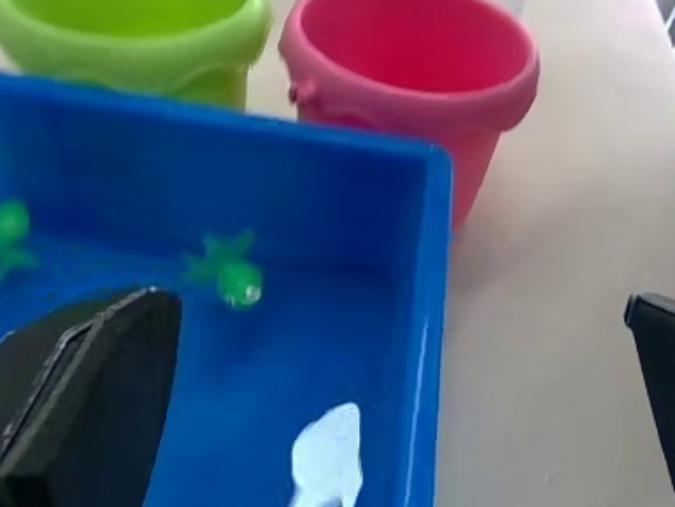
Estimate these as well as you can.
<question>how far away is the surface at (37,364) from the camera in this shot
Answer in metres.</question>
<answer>Approximately 0.069 metres</answer>
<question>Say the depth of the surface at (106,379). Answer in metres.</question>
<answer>Approximately 0.070 metres</answer>
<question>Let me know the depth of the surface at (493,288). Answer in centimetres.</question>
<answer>Approximately 32.1 centimetres</answer>
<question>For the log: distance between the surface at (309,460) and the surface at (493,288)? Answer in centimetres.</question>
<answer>Approximately 13.3 centimetres</answer>
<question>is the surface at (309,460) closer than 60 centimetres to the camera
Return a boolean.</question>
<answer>True</answer>
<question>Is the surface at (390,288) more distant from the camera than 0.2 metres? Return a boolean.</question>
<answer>True</answer>
